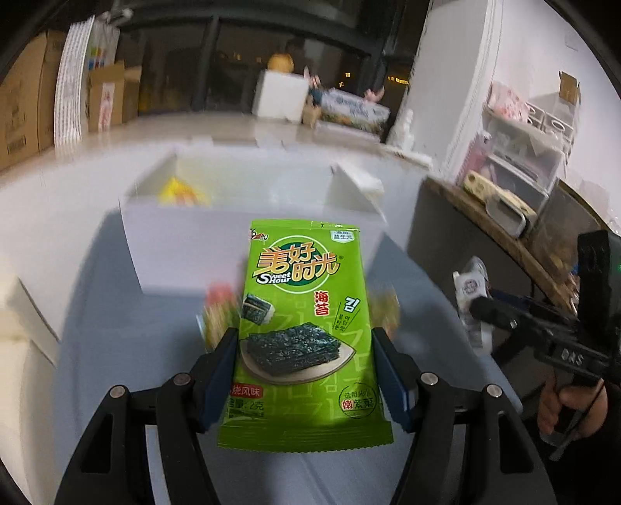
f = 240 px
How far away does the open white cardboard box at (186, 249) sit from the point where this was shot?

About 224 millimeters.

How far away does the blue desk at (136, 350) sit from the point where this was shot?

About 189 millimeters.

How far away does the flat green foil seaweed packet at (303, 338) sit from the point where this was shot?

About 108 millimeters.

How far away does the surface at (128, 291) sit from the point where this was shot?

About 237 millimeters.

How far away does the surface at (295, 327) sit from the point where this was shot?

About 112 millimeters.

